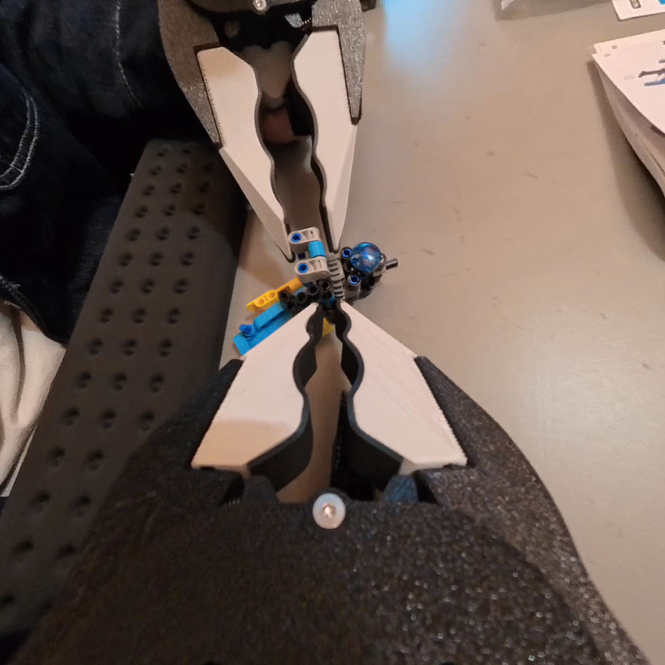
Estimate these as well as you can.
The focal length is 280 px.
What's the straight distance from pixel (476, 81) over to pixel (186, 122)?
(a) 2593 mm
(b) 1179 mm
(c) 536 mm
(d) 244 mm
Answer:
(d)
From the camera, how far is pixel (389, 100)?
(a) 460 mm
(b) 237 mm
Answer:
(b)
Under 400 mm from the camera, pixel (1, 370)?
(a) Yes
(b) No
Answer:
(a)
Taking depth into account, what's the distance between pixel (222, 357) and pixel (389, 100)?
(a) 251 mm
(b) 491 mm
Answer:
(a)
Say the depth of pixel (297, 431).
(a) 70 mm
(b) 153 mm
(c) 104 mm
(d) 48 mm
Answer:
(a)
